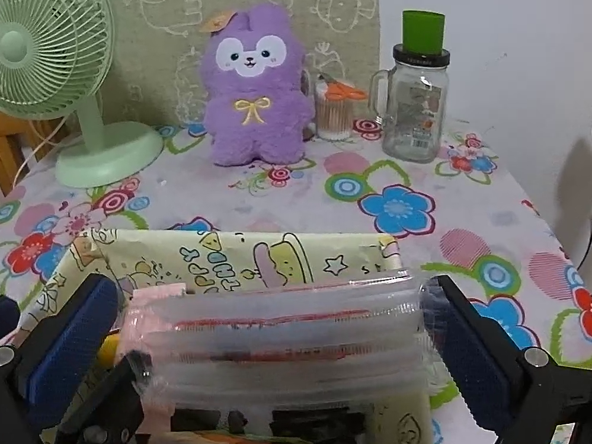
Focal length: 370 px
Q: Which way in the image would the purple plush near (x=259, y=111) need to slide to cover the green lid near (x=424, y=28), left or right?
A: right
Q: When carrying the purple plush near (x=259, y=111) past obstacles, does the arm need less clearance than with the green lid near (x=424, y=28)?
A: no
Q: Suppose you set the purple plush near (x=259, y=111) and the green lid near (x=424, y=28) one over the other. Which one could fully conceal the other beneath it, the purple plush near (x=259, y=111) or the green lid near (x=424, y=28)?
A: the purple plush
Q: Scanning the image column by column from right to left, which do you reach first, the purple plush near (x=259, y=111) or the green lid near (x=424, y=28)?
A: the green lid
